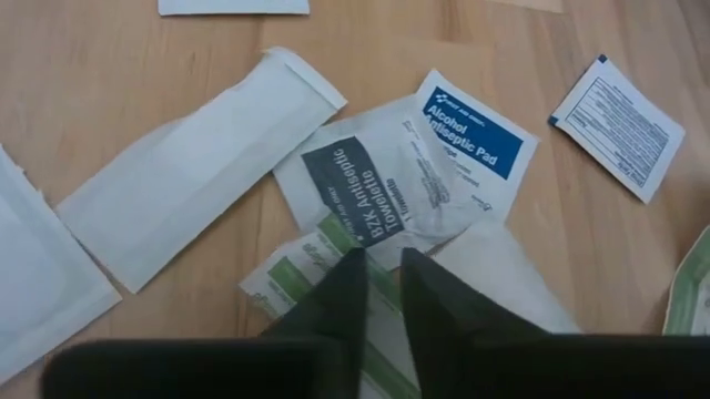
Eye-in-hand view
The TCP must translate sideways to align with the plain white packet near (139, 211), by 69 mm left.
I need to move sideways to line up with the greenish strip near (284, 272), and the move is 30 mm left.
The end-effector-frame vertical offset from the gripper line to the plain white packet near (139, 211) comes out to 19 mm up.
